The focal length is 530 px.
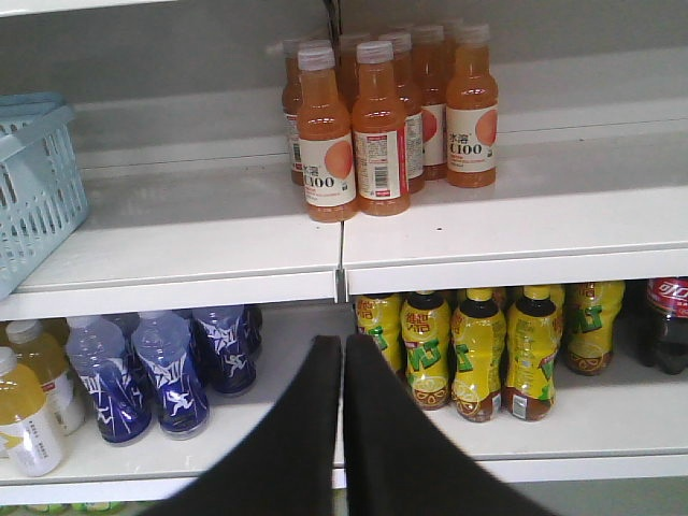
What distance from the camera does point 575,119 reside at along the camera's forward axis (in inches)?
32.25

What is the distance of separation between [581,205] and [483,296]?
0.509ft

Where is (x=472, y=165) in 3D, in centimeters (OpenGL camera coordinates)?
(16.9, 9.8, -68.8)

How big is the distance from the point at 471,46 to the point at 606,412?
515 mm

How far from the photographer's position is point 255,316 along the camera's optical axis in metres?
0.91

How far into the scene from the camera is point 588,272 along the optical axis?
1.770 feet

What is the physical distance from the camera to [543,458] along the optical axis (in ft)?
2.22

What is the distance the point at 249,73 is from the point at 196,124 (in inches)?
4.73

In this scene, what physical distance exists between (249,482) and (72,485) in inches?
31.15

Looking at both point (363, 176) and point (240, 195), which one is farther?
point (240, 195)

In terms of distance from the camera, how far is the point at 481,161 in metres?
0.69

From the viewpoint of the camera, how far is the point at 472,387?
0.70 meters

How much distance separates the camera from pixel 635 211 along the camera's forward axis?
1.969 feet

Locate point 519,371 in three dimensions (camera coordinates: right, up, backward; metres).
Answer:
(0.230, -0.169, -0.691)

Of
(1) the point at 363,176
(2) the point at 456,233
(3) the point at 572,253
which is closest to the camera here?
(3) the point at 572,253

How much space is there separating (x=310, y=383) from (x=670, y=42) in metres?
0.88

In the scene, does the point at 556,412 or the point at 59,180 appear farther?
the point at 556,412

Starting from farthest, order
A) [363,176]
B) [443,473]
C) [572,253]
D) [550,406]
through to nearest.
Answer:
[550,406] → [363,176] → [572,253] → [443,473]

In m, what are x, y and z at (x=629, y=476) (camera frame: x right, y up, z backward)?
(0.359, -0.295, -0.666)

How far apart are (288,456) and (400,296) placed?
661 millimetres

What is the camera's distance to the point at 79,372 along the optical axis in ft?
2.33

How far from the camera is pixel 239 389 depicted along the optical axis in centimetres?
82.1

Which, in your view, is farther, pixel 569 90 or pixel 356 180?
pixel 569 90
